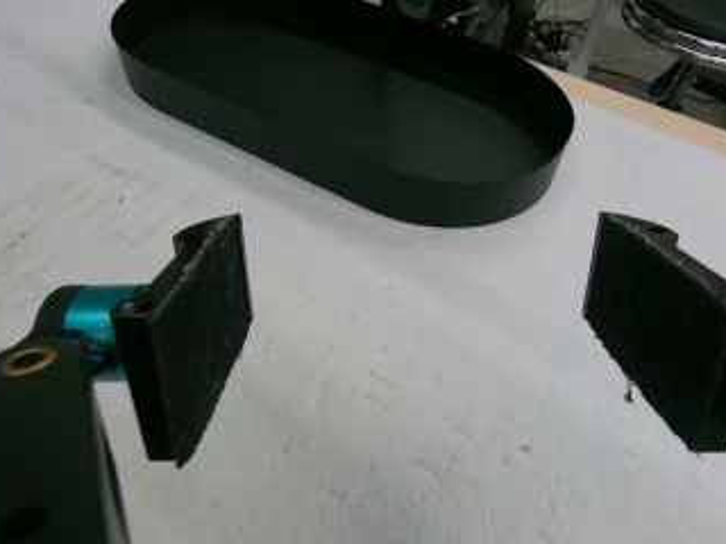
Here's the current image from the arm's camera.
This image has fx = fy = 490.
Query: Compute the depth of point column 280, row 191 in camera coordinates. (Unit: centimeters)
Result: 25.9
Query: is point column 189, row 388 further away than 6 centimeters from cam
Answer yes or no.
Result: yes
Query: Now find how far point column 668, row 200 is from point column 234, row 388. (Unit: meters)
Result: 0.255
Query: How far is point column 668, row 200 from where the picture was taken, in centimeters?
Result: 27.6
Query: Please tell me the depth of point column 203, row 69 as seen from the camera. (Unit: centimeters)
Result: 33.2
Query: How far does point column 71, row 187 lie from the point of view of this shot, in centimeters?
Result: 25.1
